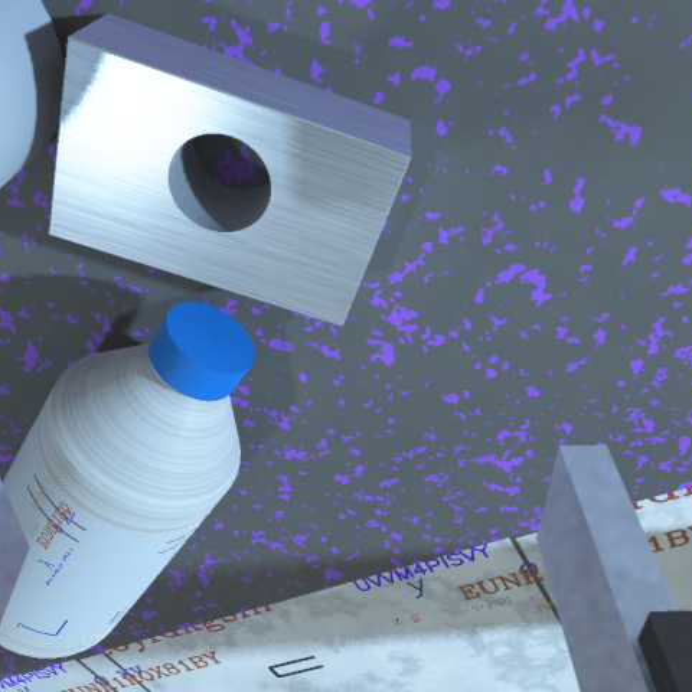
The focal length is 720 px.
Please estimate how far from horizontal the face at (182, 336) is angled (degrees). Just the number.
90
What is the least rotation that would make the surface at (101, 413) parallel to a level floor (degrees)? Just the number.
55
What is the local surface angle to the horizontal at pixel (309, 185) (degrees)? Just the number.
0
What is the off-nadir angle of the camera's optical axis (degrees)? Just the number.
35
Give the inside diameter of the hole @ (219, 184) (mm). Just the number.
29
